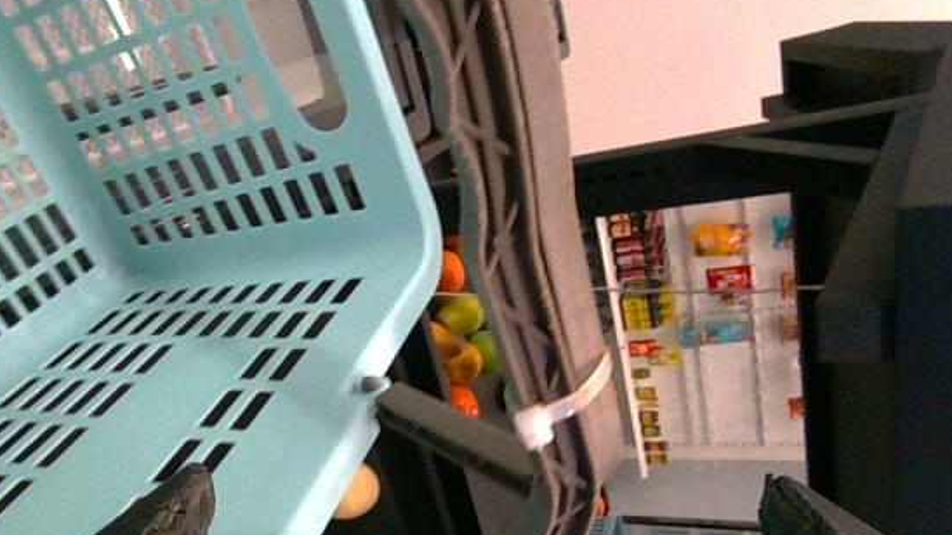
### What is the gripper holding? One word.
Nothing

### gripper has to go left to reach the spot seen at (537,351)? Return a boolean.
False

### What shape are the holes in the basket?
Most of the holes are narrow rectangular slots.

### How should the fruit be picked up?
Gently, without squeezing hard.

